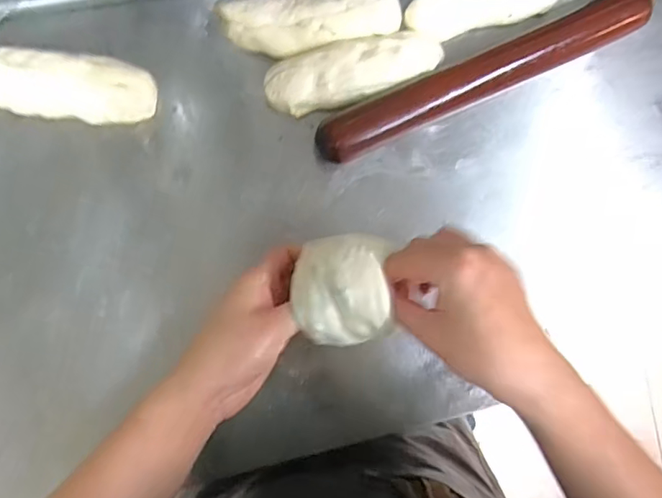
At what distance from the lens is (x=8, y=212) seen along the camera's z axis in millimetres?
452

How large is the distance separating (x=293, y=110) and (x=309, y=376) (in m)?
0.396

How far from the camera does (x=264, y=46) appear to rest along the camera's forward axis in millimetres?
452

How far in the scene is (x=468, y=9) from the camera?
464 mm

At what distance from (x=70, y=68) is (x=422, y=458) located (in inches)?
18.05

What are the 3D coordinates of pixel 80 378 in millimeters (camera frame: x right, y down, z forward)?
(-204, 106, 442)

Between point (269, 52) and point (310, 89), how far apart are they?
0.160 feet

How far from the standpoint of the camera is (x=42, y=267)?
45.0 centimetres

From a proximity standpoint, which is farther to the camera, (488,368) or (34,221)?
(34,221)

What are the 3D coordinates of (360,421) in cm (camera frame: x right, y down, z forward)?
(4.1, 24.0, 72.3)

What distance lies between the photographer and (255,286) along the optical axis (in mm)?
365

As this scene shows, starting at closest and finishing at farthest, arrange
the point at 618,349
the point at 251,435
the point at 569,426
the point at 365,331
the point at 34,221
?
the point at 569,426 < the point at 365,331 < the point at 34,221 < the point at 251,435 < the point at 618,349

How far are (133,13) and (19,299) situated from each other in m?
0.257

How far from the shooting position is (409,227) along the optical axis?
1.578 feet

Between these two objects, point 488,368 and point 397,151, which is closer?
point 488,368

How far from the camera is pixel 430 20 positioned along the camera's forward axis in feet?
1.529

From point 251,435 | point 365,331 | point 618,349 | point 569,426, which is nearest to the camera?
point 569,426

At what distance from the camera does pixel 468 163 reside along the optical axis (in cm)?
48.4

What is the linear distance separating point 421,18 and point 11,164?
0.370 m

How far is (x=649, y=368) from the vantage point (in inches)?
57.57

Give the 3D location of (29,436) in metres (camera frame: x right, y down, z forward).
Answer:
(-0.240, 0.150, 0.433)

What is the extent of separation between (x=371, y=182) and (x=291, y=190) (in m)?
0.073

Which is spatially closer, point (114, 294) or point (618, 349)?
point (114, 294)
